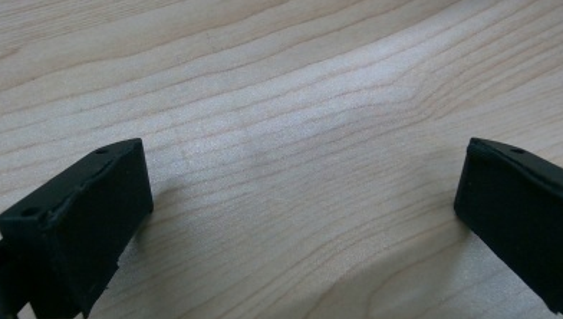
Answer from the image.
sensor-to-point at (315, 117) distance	10.9 centimeters.
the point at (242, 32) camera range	12.2 centimeters.
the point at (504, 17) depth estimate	12.8 centimeters.
